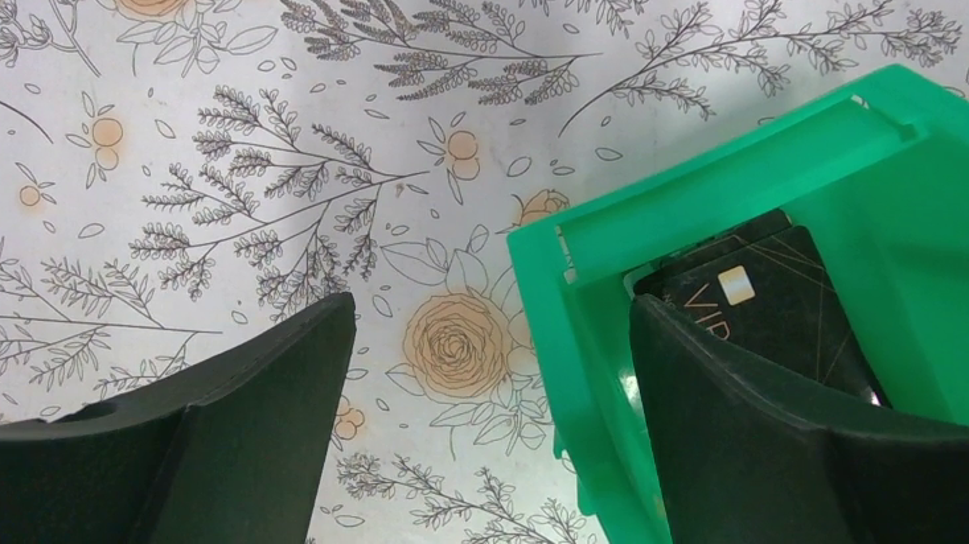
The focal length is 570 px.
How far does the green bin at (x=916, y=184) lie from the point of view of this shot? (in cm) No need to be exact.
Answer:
about 15 cm
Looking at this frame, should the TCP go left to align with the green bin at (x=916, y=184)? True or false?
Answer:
false
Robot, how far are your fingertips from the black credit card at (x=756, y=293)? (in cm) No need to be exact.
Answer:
about 9 cm
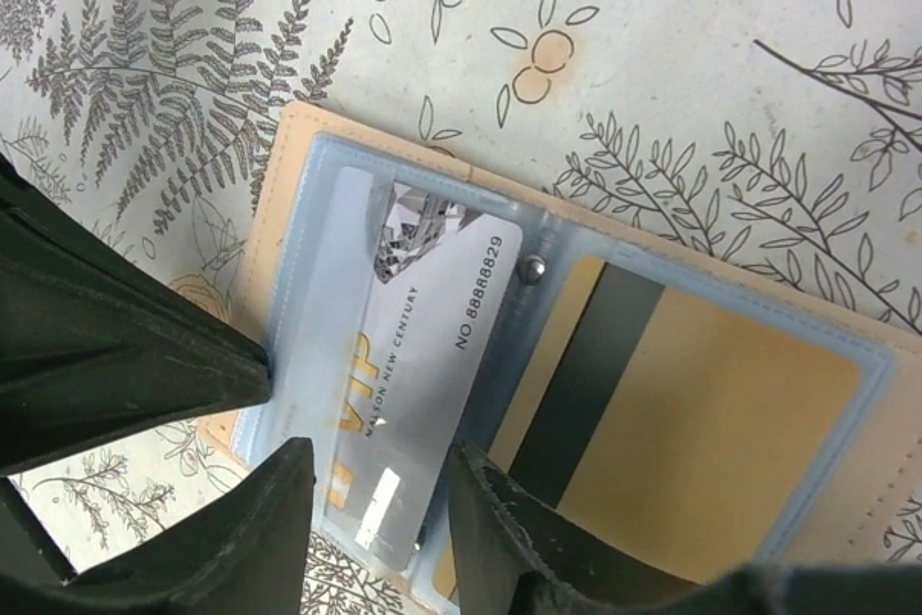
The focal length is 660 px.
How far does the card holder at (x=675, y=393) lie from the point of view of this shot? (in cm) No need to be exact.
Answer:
about 13 cm
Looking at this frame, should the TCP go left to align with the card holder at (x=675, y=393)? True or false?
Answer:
false
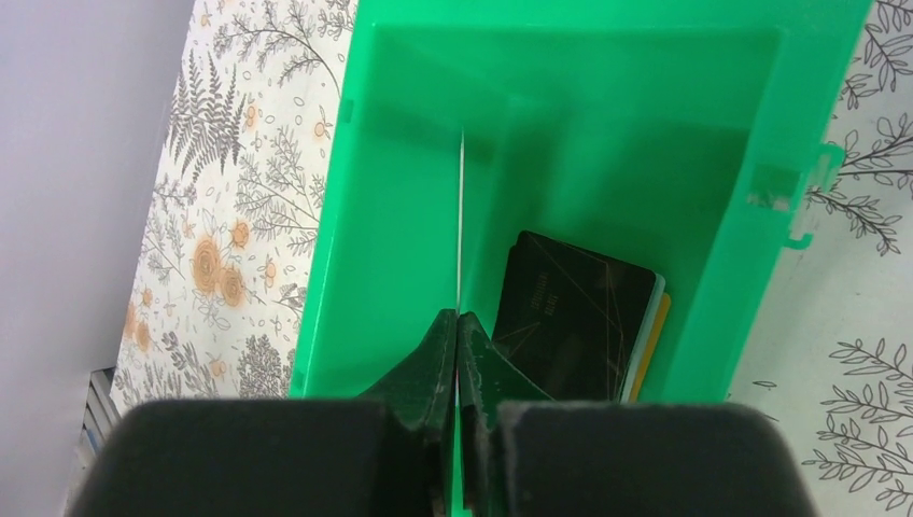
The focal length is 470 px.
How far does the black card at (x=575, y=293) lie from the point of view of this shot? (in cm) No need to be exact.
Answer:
about 17 cm
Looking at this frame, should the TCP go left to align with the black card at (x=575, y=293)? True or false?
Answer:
false
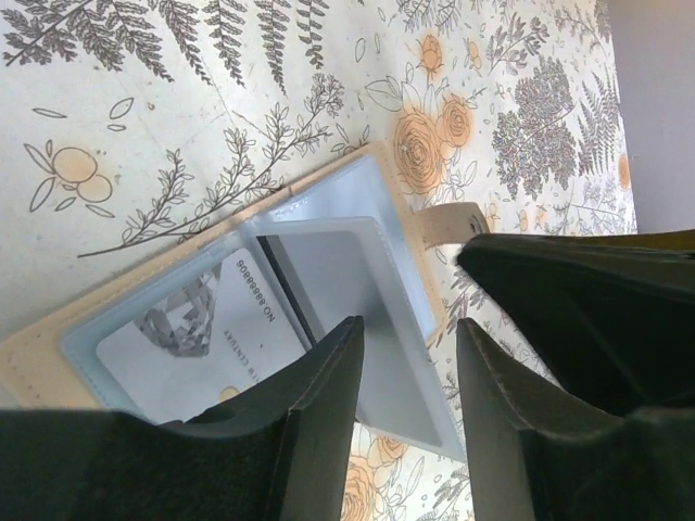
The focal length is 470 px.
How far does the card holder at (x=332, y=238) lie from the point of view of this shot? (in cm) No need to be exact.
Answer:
about 14 cm
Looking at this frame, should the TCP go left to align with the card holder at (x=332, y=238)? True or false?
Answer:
true
